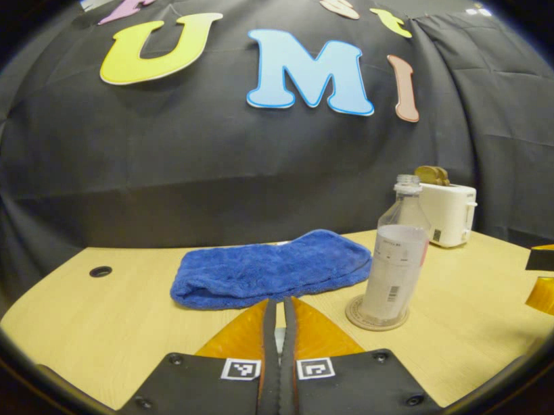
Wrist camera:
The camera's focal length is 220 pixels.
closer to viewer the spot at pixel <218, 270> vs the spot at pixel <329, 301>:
spot at pixel <329, 301>
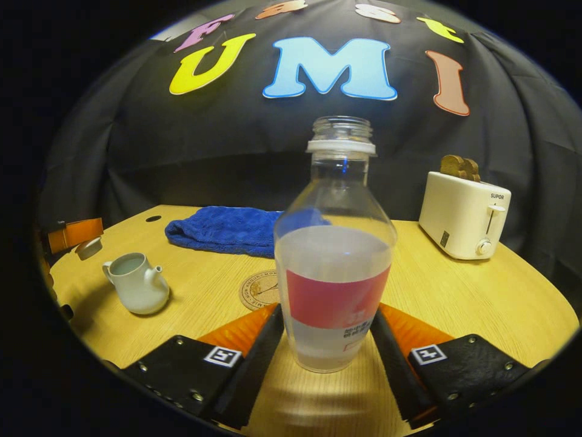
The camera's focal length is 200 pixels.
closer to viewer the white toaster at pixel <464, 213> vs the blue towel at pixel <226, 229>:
white toaster
